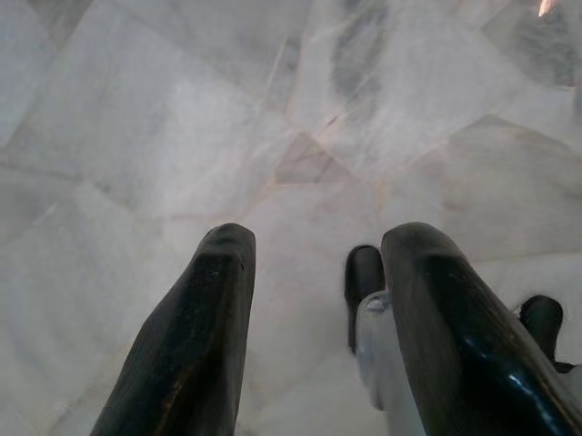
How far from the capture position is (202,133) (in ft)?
2.056

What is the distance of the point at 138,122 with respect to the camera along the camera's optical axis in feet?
2.056

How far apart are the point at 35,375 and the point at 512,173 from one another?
90.7 cm

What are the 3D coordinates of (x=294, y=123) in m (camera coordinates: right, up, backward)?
(0.000, 0.161, -0.626)

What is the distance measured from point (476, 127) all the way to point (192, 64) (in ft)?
1.636

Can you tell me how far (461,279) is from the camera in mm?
67

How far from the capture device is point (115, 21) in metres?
0.623

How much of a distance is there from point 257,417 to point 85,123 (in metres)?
0.591

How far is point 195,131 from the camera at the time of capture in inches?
24.67

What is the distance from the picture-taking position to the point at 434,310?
0.217 ft

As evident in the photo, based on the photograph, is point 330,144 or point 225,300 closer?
point 225,300

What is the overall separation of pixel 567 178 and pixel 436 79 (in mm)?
285

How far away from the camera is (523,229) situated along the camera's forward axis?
633 millimetres

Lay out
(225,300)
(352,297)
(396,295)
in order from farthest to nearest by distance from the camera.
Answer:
(352,297)
(396,295)
(225,300)

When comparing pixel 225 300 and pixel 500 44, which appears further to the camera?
pixel 500 44

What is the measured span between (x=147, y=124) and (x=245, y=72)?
189 millimetres

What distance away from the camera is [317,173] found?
62.9 cm

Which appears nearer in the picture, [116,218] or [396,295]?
[396,295]

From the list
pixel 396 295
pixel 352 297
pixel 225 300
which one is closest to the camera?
pixel 225 300

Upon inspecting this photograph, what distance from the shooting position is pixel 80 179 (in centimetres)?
63.2

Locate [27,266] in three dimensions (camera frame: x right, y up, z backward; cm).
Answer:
(-46.6, -8.4, -64.0)

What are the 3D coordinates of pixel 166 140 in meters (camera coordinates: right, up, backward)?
(-0.217, 0.134, -0.627)

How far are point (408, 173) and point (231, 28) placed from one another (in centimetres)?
39.1
